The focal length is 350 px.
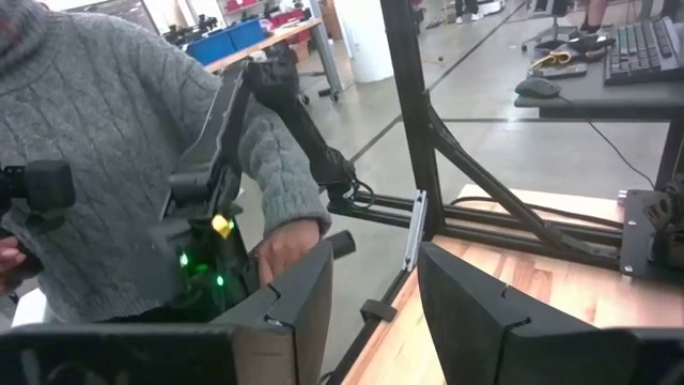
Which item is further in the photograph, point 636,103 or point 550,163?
point 550,163

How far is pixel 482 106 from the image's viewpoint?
10.832 ft

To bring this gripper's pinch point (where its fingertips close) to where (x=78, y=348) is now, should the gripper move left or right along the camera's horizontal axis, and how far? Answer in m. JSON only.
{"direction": "left", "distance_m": 0.038}

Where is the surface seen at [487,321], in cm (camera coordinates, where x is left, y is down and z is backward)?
(-2.7, 2.4, -6.4)

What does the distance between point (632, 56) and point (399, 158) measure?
1933 mm

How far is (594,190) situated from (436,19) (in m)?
4.784

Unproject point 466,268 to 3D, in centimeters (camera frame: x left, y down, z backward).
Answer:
(-3.0, 1.8, -8.3)

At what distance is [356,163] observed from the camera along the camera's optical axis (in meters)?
2.952

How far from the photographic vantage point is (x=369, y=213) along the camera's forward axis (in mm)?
804

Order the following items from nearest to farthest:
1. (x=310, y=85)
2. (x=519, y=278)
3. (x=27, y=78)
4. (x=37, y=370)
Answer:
(x=37, y=370)
(x=27, y=78)
(x=519, y=278)
(x=310, y=85)

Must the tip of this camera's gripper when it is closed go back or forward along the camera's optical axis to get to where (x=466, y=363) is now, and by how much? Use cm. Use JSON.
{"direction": "back", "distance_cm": 3.6}

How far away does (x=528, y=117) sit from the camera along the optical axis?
113.06 inches

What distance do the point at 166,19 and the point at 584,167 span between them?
4.223 m

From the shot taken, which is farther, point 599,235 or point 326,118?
point 326,118

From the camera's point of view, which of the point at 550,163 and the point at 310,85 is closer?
the point at 550,163

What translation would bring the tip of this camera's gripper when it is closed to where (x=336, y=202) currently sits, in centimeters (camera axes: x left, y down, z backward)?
(2.7, 0.3, -73.1)

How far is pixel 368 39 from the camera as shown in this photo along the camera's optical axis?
4.286 metres

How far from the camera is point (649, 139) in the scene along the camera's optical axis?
2.221 metres

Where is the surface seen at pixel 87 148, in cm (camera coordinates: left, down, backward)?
(36.3, -6.5, -48.6)

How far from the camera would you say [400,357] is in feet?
1.663

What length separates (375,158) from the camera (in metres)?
2.931

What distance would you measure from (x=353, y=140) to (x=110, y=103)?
293.8cm

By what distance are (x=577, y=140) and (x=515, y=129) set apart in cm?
47.1

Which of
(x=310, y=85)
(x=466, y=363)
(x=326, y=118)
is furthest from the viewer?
(x=310, y=85)

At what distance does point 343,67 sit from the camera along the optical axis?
5120 millimetres

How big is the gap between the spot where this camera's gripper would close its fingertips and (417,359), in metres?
0.456

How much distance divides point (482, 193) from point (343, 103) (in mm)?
3823
